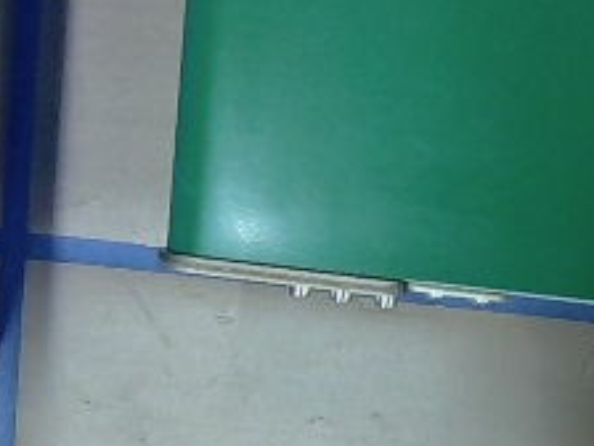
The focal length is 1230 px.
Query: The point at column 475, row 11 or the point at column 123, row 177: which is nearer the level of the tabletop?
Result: the point at column 123, row 177
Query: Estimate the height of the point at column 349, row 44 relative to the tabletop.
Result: about 70 mm
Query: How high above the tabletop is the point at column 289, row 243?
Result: about 71 mm
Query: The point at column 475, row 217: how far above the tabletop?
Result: about 71 mm
